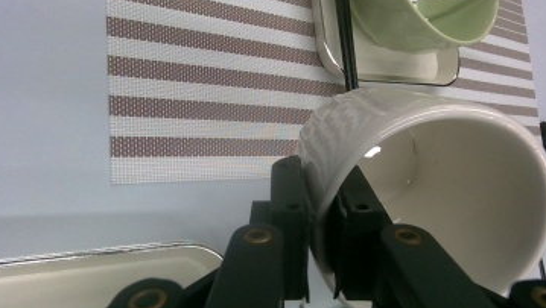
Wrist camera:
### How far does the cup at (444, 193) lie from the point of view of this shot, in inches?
6.1 inches

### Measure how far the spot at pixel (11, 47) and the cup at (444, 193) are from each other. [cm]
22.2 centimetres

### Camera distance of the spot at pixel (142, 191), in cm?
18.2 centimetres

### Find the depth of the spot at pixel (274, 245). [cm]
6.9 centimetres

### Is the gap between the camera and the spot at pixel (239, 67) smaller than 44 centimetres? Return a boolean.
true

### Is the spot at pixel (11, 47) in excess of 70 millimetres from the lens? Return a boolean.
true

